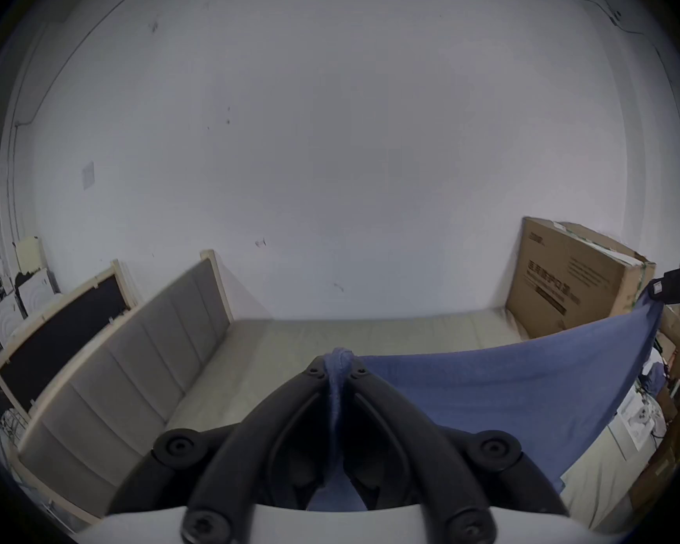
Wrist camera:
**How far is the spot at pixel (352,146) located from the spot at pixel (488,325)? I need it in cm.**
around 99.0 cm

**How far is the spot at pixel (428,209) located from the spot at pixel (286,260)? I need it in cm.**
around 63.6 cm

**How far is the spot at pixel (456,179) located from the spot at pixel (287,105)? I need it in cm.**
around 73.3 cm

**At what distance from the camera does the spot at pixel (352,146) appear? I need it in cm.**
around 74.8 cm

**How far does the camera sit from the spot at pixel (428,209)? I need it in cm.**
around 83.7 cm

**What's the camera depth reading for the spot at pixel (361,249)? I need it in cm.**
around 91.9 cm

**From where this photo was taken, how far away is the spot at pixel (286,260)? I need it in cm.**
around 95.3 cm

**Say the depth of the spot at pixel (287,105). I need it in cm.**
around 68.1 cm

